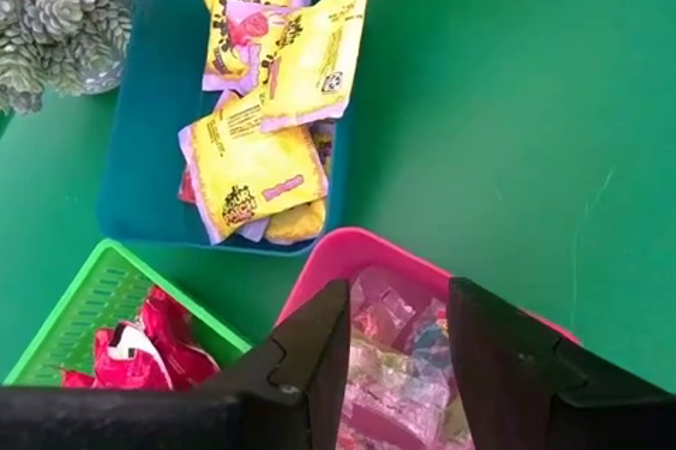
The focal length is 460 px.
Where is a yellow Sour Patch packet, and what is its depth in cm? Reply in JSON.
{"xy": [256, 172], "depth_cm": 26.4}
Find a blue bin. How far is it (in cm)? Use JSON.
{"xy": [143, 215], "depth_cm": 26.3}
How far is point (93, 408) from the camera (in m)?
0.036
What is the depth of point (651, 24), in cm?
26.3
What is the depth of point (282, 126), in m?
0.251
